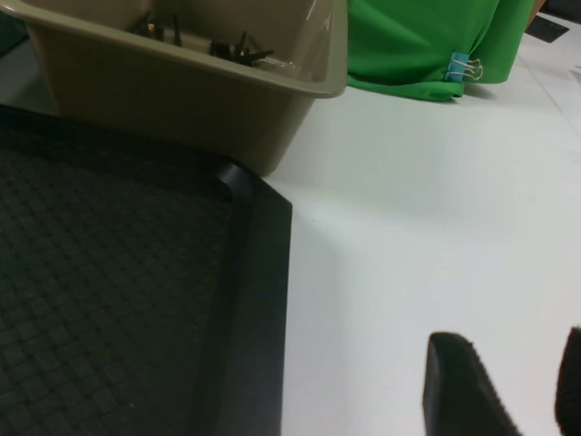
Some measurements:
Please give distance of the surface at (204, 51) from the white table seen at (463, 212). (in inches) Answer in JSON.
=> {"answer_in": 12.7}
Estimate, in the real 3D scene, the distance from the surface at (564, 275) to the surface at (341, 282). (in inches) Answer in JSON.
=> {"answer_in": 7.4}
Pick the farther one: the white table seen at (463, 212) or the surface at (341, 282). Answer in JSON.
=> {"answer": "white table seen at (463, 212)"}
